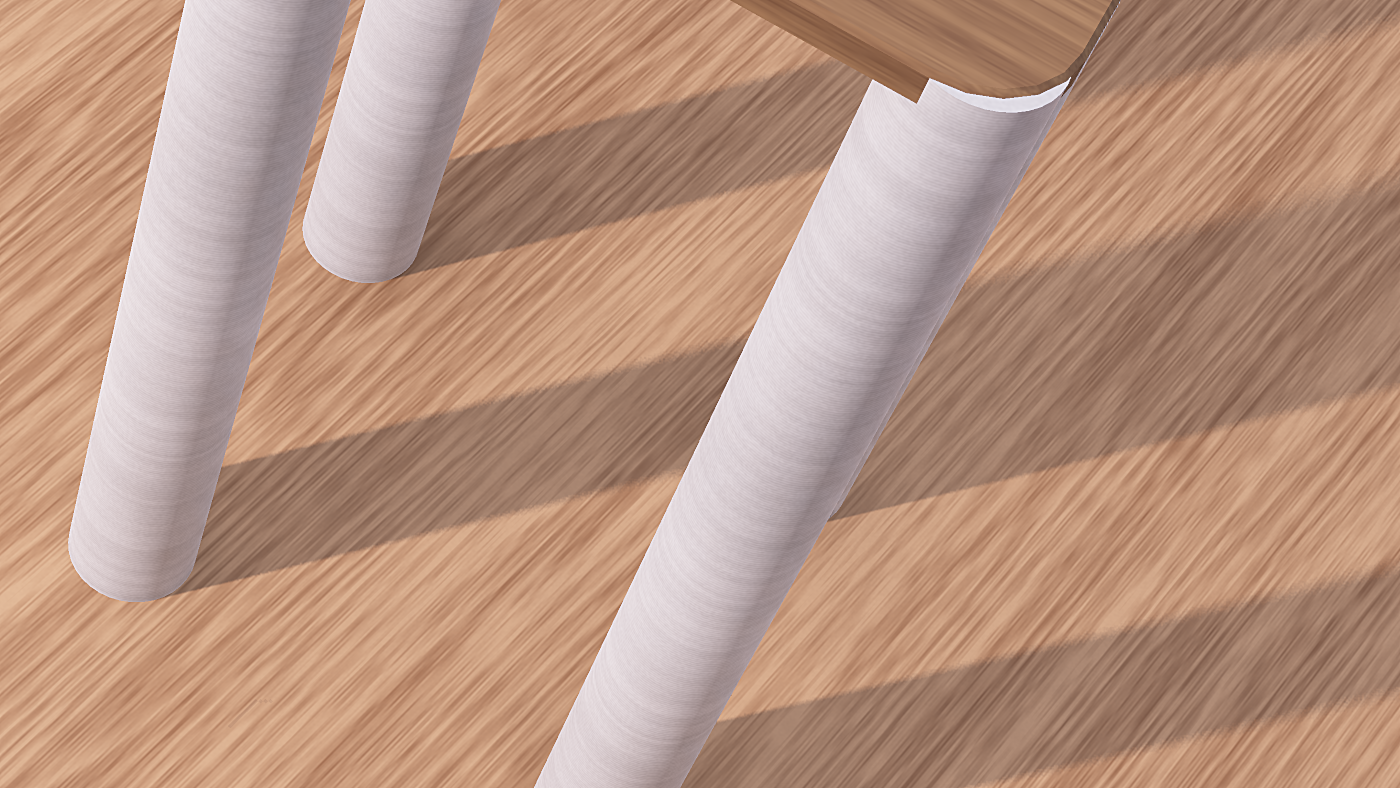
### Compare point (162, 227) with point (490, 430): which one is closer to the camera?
Point (162, 227)

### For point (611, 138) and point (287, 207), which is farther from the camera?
Point (611, 138)

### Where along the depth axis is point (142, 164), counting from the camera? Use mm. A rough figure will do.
765 mm

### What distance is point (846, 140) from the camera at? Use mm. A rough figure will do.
529 mm

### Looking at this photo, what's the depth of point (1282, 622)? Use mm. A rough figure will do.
776 mm

